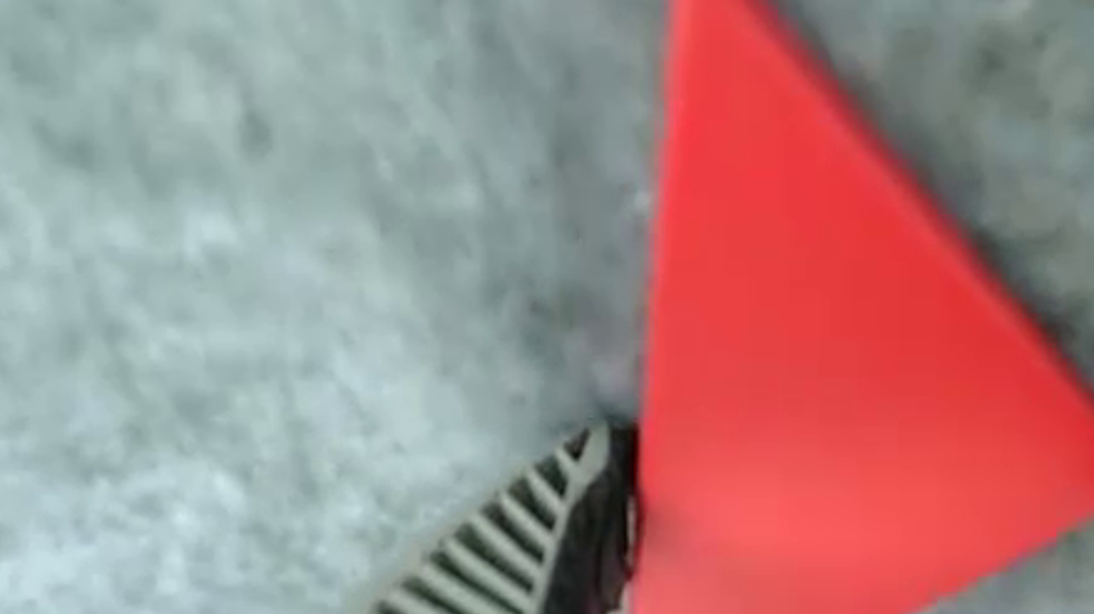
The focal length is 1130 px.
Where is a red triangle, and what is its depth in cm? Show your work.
Location: (868, 436)
Edge pixels: (650, 337), (1064, 366)
Size in pixels = √((1064 − 650)² + (366 − 337)²) = 415 px
Actual size ≈ 4.0 cm
Depth = focal length × actual size / size in pixels = 1130 × 4.0 / 415 = 10.9 cm
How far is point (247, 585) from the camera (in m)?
0.137
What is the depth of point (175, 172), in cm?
10.2
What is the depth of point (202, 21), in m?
0.093
